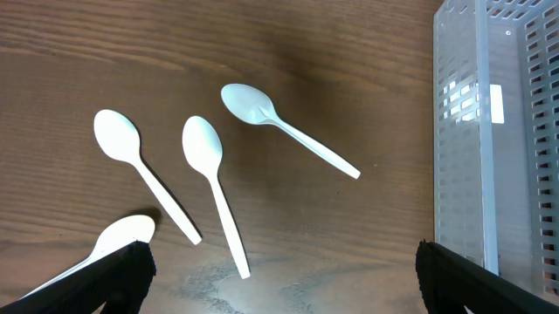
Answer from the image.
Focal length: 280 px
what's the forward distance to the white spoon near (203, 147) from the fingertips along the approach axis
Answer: approximately 0.190 m
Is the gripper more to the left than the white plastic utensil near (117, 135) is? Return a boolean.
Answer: false
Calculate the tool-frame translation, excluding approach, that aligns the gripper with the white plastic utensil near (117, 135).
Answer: left 0.165 m, down 0.033 m
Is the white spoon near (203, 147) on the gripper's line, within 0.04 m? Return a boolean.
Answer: false
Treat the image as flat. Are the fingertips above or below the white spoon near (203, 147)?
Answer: below
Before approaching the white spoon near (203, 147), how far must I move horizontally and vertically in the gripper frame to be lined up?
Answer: left 0.079 m, down 0.045 m
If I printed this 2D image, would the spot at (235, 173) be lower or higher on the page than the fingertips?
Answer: higher
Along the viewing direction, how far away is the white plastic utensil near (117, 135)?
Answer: approximately 0.284 m
